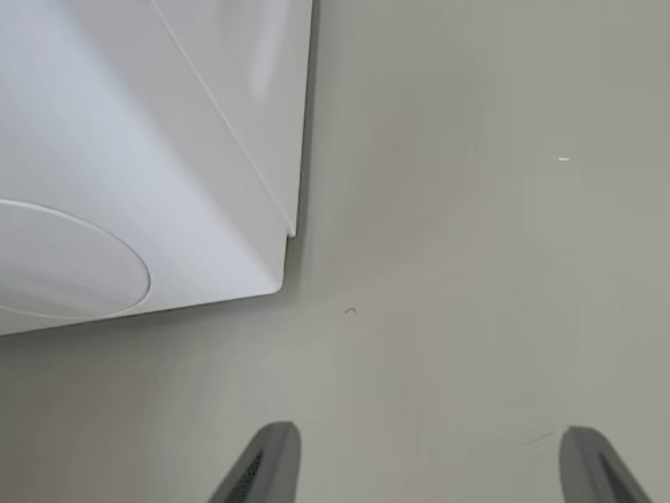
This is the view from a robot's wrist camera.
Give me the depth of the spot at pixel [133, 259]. roughly 31.9 centimeters
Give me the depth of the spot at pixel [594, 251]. roughly 31.8 centimeters
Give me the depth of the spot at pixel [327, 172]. roughly 40.8 centimeters
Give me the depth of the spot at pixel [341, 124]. roughly 42.5 centimeters
